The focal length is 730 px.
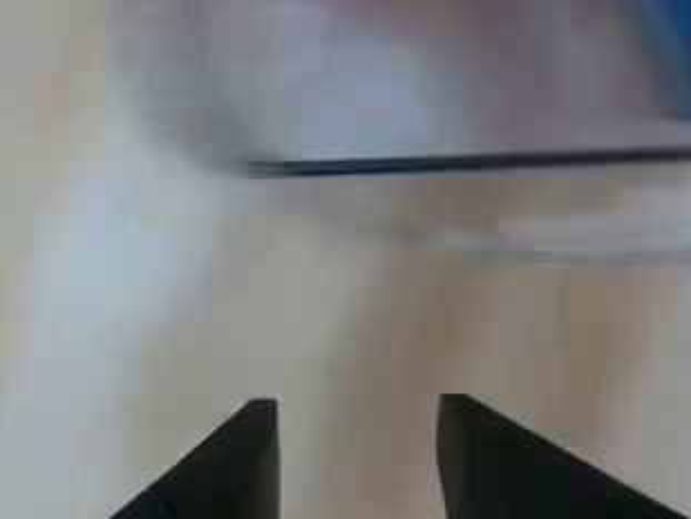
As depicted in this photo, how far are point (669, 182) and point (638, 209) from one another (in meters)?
0.012

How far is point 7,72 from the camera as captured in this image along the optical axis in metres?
0.201

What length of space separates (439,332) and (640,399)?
0.207 feet

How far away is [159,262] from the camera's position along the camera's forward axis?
0.672ft

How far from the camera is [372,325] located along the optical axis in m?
0.210

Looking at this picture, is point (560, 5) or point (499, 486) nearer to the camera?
point (499, 486)

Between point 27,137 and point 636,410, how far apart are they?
0.193 metres

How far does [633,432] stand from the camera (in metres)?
0.217

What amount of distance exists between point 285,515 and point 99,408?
62 mm

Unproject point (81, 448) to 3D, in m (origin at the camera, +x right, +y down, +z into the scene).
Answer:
(-0.077, 0.055, 0.202)

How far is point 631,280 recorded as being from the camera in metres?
0.218

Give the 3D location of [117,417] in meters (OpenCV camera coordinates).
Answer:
(-0.066, 0.046, 0.203)

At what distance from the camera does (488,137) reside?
0.704 feet

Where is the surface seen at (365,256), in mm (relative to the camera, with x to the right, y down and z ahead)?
(5, -1, 211)

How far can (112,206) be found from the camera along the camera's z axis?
0.204 metres

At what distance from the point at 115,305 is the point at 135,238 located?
0.020m

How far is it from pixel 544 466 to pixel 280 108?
0.492ft

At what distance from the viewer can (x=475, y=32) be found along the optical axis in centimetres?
21.5

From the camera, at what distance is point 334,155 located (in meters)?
0.210

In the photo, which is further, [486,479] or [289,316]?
[289,316]
